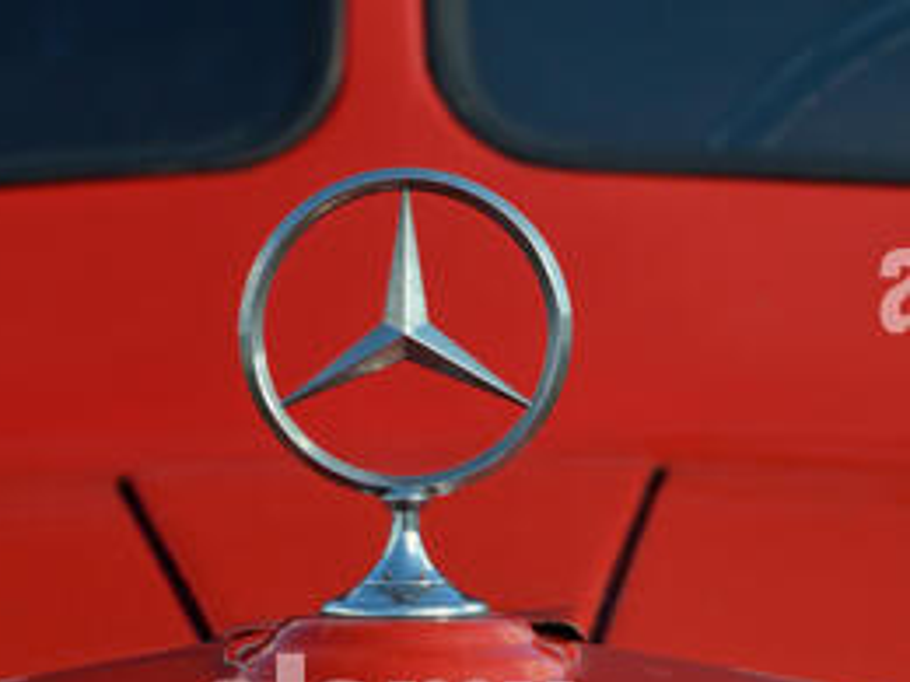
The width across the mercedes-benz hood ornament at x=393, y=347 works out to 7.5 cm.
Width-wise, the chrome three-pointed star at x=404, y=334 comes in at 5.5 cm.
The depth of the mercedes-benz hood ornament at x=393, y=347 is 111.4 cm.
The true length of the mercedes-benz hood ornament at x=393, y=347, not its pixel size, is 10.6 cm.
